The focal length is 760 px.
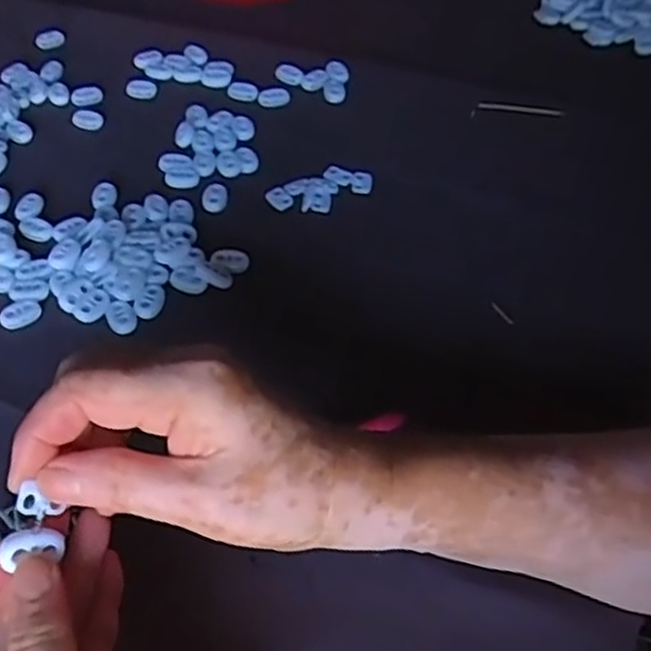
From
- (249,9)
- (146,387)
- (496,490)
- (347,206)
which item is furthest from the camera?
(249,9)

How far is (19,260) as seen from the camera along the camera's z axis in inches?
16.80

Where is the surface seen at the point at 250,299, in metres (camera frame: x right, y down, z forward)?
(-0.043, -0.014, 0.427)

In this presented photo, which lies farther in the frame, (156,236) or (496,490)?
(156,236)

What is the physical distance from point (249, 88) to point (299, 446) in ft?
1.242

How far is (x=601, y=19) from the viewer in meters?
0.638

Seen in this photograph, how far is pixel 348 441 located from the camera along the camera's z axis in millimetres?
266

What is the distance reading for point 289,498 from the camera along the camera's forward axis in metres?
0.244

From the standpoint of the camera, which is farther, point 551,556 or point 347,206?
point 347,206

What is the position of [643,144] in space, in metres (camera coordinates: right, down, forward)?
(0.217, -0.124, 0.553)

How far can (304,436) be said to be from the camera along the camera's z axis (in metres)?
0.252

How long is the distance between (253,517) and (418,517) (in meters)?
0.062

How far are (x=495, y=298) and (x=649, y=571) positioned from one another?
174 mm

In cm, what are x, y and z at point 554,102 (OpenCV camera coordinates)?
(16.1, -15.8, 56.6)

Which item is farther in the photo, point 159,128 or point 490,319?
point 159,128

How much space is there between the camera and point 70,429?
0.237 metres

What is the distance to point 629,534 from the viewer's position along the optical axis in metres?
0.289

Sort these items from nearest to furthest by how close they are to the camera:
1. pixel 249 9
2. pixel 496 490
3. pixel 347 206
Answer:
pixel 496 490 < pixel 347 206 < pixel 249 9

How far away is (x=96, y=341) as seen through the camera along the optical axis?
400 mm

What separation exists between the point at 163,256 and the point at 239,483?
0.724ft

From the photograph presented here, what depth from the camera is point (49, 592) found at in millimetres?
235

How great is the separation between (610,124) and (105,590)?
46.9 centimetres

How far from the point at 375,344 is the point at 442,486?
0.524ft
